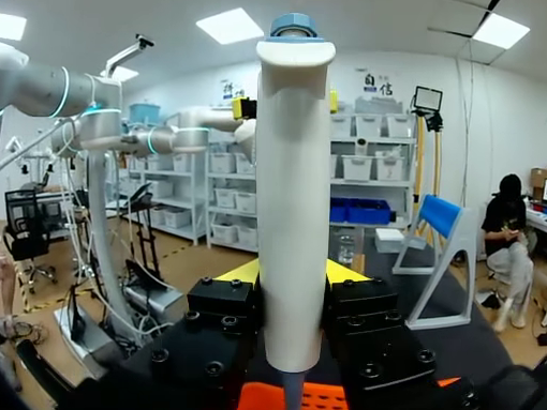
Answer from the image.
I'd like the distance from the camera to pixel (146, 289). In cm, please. 116.8 centimeters
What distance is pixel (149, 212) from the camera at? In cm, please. 175.3 centimeters
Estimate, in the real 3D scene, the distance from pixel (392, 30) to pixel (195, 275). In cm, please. 333.3 centimeters
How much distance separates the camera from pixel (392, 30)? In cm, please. 165.1 centimeters
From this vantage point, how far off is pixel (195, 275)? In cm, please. 211.1 centimeters
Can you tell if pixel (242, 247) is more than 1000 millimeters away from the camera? yes
